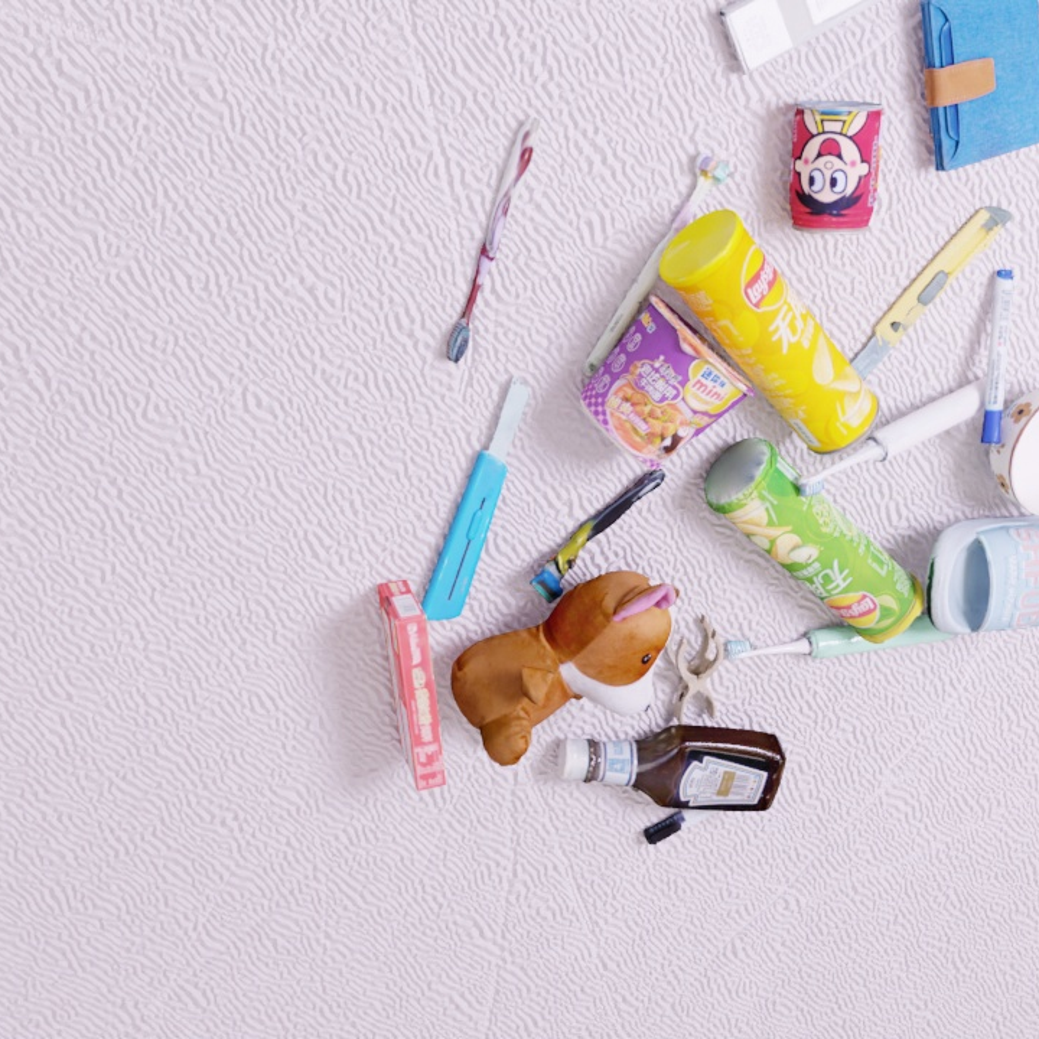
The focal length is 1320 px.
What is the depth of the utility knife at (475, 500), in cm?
103.8
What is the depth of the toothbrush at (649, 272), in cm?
101.1
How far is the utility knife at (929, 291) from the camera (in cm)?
109.4
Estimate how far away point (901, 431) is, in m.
1.079
